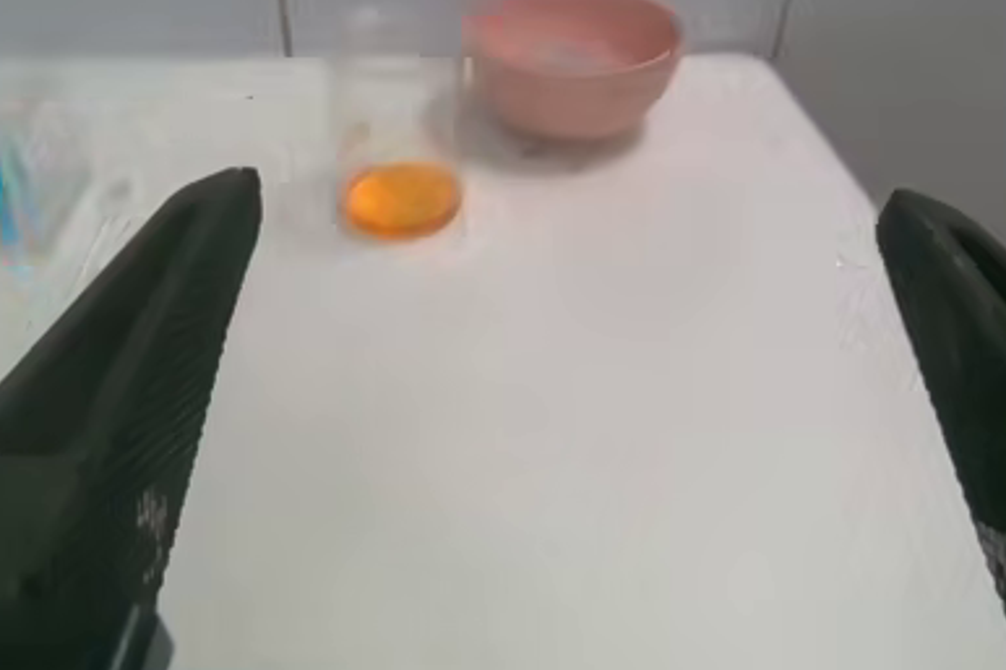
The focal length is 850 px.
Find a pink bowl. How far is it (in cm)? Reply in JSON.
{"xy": [574, 48], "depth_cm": 60.8}
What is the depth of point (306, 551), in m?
0.33
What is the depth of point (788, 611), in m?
0.31
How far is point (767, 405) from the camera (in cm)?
39.1
